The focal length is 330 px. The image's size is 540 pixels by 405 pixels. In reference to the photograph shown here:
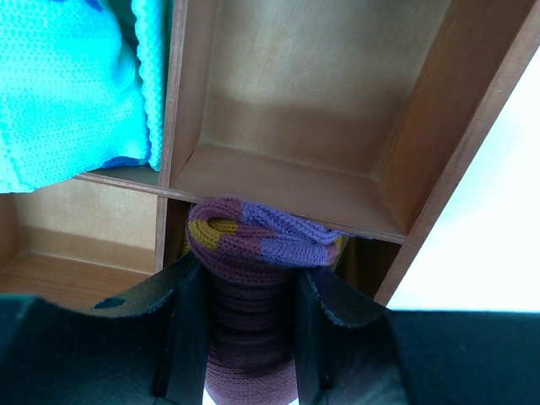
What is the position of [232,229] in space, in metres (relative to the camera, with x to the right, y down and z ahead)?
(-0.012, 0.008, 0.108)

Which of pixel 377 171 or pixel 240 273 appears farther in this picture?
pixel 377 171

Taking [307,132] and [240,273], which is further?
[307,132]

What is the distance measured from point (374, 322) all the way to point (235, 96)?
12.0cm

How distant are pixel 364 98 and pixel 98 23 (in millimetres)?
98

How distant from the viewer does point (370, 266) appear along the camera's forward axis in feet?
0.45

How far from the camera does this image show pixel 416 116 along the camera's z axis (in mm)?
126

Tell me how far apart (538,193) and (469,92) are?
0.10 m

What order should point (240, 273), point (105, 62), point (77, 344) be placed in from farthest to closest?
point (240, 273)
point (105, 62)
point (77, 344)

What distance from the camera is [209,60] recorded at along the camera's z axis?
128 millimetres

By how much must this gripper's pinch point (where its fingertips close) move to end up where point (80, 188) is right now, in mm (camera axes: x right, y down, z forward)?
(-86, -26, 11)

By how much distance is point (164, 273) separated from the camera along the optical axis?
10.3 centimetres

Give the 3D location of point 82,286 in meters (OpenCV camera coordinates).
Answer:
(-0.098, 0.043, 0.172)

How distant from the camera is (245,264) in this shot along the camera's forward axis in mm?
103

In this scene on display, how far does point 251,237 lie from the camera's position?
107 millimetres

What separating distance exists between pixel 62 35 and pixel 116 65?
1.3cm

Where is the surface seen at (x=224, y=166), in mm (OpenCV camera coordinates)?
(-18, -15, 130)

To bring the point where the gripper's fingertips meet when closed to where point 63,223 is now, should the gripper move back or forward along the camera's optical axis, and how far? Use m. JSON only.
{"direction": "forward", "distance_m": 0.022}

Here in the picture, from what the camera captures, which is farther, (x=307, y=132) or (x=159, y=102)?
(x=307, y=132)

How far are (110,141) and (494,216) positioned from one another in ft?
0.57

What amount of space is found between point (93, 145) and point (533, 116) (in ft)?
0.55

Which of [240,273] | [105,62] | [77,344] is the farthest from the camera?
[240,273]

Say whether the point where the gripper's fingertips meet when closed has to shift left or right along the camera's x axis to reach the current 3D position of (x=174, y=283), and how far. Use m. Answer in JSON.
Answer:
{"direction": "left", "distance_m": 0.020}

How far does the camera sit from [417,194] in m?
0.11

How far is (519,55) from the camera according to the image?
0.274ft

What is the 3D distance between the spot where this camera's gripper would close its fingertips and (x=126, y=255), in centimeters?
7.9

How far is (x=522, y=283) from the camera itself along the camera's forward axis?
184 mm
